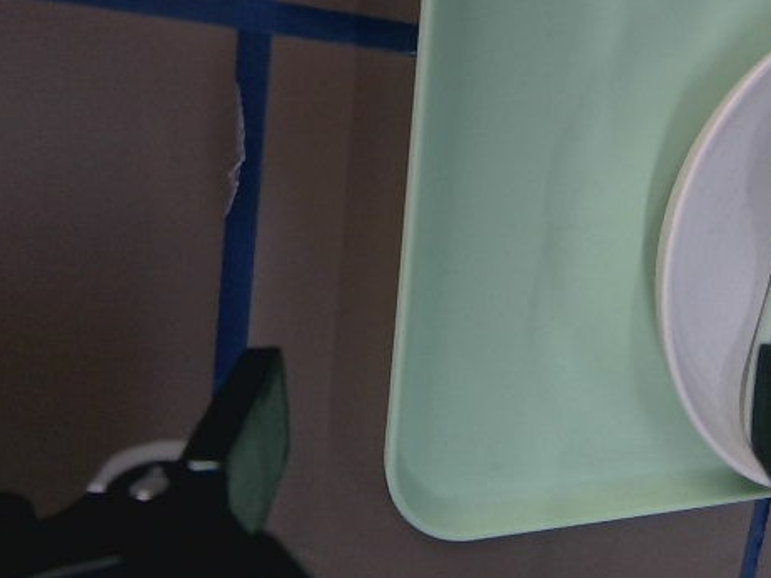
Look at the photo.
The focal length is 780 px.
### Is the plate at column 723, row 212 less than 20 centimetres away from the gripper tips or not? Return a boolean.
true

